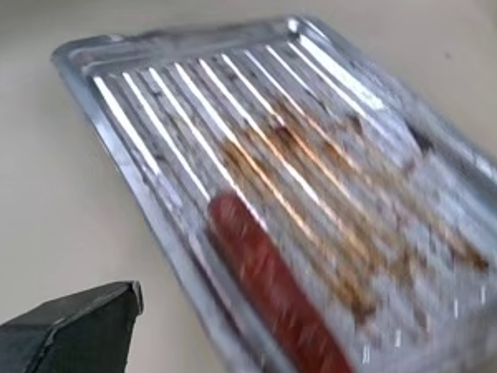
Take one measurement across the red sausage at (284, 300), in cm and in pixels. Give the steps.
Physical span ≈ 1.5 cm
Edges: (260, 314), (302, 291)
Span in the image = sqrt((302 - 260)^2 + (314 - 291)^2) = 48 px
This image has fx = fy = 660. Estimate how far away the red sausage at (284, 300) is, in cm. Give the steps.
Distance = focal length * physical span / span in the image = 660 * 1.5 / 48 = 20.6 cm
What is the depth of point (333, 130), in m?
0.284
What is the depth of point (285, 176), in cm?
26.3
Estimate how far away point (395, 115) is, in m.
0.294
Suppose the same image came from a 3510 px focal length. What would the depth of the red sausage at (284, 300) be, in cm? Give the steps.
Distance = focal length * physical span / span in the image = 3510 * 1.5 / 48 = 109.7 cm
